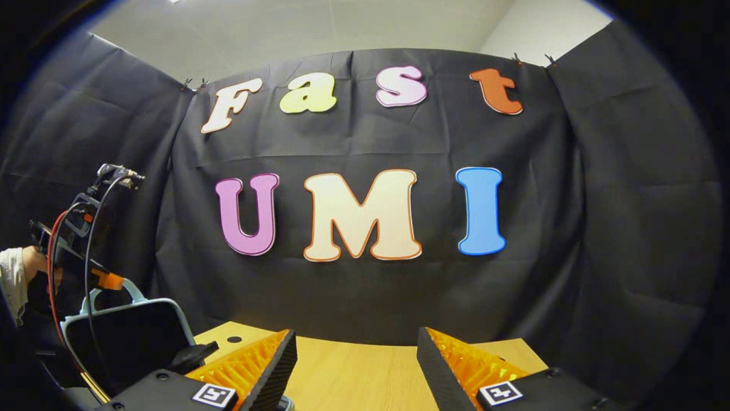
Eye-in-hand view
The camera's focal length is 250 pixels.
The depth of point (441, 195) is 0.787 m.
From the look of it, point (556, 160) is 0.715 m from the camera.
Seen from the camera, point (330, 389) lies at a depth of 0.448 m.
The segment joining point (330, 389) and point (314, 132) has a length of 0.956 m.
